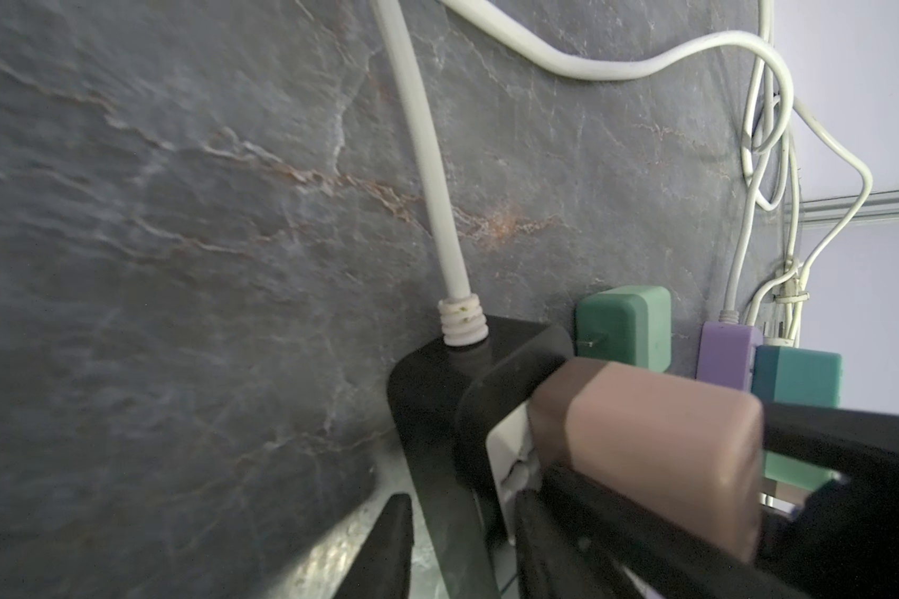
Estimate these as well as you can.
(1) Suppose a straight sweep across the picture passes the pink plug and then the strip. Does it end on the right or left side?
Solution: Left.
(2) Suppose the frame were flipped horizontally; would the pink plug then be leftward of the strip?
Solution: Yes.
